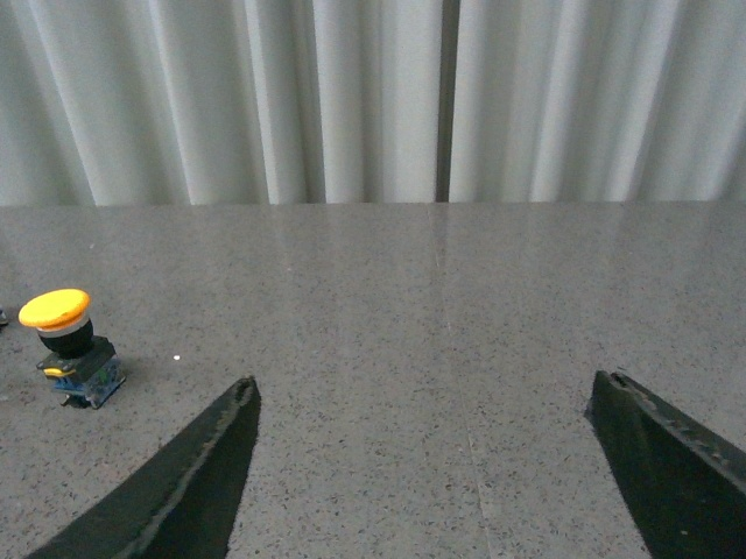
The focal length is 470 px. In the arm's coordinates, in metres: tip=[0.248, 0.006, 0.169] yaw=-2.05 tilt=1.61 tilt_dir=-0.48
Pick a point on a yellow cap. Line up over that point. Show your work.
Yellow cap: at (55, 309)
Going straight down, the gripper lands: below the picture
Offset right in the picture ≈ -0.207 m
Offset up in the picture ≈ 0.166 m
Picture right, in the arm's axes = (cos(yaw), sin(yaw)) = (cos(-2.05), sin(-2.05)) = (-0.461, -0.887)
Picture up, in the arm's axes = (-sin(yaw), cos(yaw)) = (0.887, -0.461)
Move = offset right × picture right + offset up × picture up = -0.207 × (-0.461, -0.887) + 0.166 × (0.887, -0.461) = (0.243, 0.107) m
Goal = tip + move = (0.248, 0.006) + (0.243, 0.107) = (0.491, 0.113) m
Length of the move = √(0.243² + 0.107²) = 0.266 m
Lined up before the move (within 0.02 m)? 0.266 ≥ 0.02, so no
